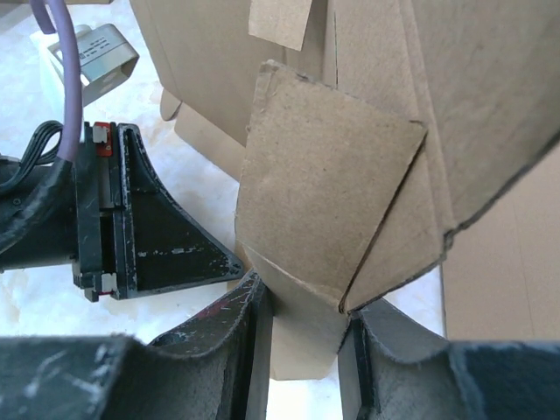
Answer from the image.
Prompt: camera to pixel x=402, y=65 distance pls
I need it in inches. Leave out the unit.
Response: 2.6

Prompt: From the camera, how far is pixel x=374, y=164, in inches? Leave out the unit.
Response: 2.6

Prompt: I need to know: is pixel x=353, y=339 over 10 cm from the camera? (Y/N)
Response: N

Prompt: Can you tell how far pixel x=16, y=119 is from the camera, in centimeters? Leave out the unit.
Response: 39.2

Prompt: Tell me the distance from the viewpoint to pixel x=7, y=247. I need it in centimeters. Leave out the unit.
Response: 19.0

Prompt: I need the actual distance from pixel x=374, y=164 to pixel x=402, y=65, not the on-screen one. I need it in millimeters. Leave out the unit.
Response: 18

